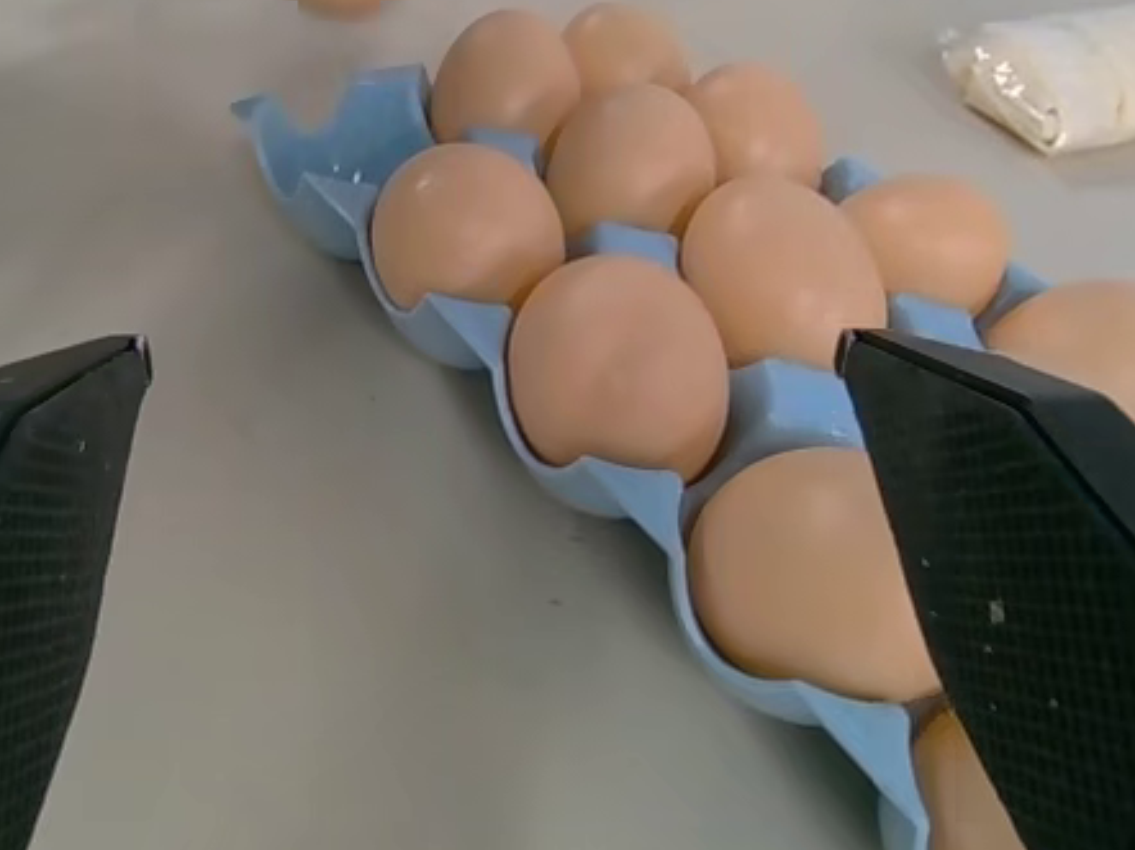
The egg at (620, 378) appears at a camera distance of 0.185m.
Side to side, the width of the egg at (620, 378) is about 0.041m.
